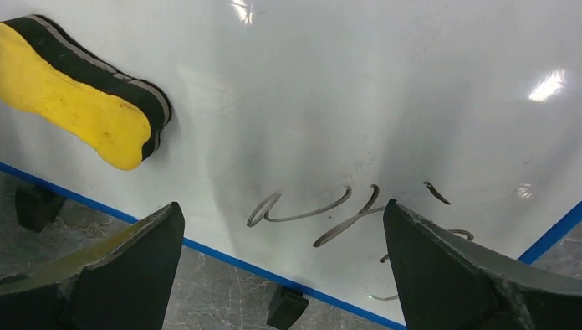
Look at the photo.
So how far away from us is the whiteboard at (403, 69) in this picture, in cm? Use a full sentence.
The distance from the camera to the whiteboard at (403, 69) comes out to 13 cm.
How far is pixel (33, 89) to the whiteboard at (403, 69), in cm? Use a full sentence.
The straight-line distance between pixel (33, 89) and the whiteboard at (403, 69) is 15 cm.
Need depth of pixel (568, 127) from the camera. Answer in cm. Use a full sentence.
Seen from the camera, pixel (568, 127) lies at a depth of 13 cm.
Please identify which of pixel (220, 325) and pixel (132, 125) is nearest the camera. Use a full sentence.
From the camera's viewpoint, the closer of pixel (220, 325) and pixel (132, 125) is pixel (132, 125).
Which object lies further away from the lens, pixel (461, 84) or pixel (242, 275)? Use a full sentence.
Between pixel (461, 84) and pixel (242, 275), the one lying at greater depth is pixel (242, 275).
